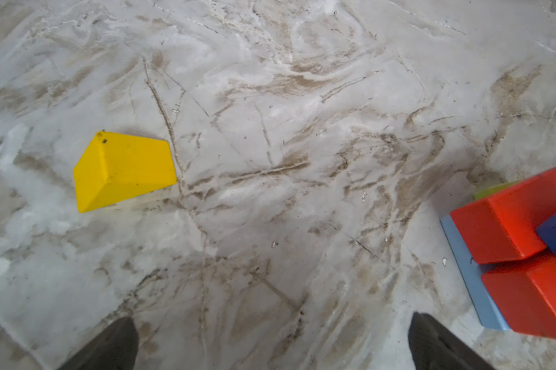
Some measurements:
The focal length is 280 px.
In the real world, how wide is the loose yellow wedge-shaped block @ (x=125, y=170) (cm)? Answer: 3.7 centimetres.
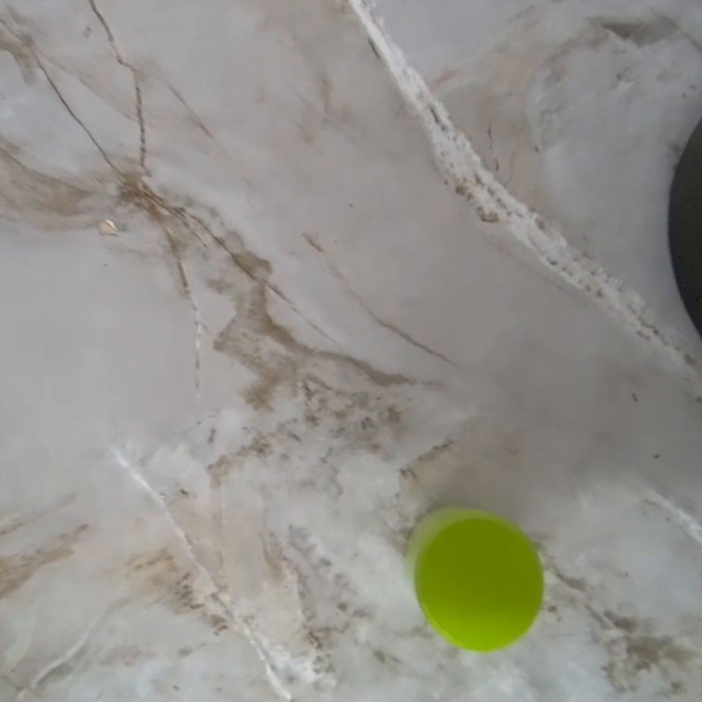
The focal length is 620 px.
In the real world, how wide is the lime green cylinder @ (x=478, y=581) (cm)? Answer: 3.0 centimetres.
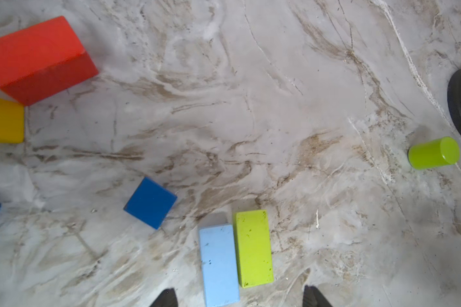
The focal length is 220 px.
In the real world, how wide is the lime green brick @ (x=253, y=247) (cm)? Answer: 3.1 centimetres.
